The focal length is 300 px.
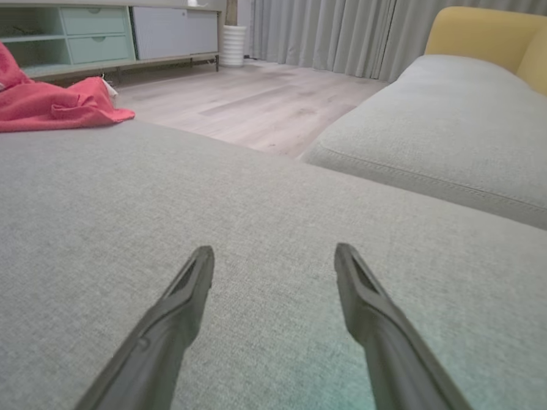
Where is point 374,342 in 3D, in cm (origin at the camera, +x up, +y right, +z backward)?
(-3.3, 2.5, -7.1)

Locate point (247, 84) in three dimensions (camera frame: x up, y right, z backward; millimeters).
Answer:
(979, -210, -2528)

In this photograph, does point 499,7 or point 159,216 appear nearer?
point 159,216

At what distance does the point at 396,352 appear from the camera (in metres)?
0.063

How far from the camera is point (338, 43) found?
334.9cm

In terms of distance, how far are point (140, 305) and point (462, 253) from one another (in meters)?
0.188

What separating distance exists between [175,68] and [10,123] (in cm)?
291.9

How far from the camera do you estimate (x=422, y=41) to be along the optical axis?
9.813 ft

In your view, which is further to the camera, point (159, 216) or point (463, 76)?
point (463, 76)

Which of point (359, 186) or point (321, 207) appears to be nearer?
point (321, 207)

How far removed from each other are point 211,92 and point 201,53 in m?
0.689

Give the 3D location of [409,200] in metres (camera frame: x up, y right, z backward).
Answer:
(0.004, 0.117, -0.260)

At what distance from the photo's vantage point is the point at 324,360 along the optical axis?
0.378 feet

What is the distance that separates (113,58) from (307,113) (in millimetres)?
1300

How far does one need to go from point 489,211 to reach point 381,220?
0.265 metres

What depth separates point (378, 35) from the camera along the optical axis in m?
3.152

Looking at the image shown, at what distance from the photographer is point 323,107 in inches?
81.93

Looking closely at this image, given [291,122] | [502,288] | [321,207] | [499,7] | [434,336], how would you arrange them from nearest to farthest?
[434,336], [502,288], [321,207], [291,122], [499,7]

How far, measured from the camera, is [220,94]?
216.2 cm

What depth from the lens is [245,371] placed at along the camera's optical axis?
0.109 metres

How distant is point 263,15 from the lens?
3.610 meters

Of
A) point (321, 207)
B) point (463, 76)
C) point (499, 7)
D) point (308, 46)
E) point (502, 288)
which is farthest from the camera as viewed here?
point (308, 46)

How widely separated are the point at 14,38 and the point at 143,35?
0.777 m
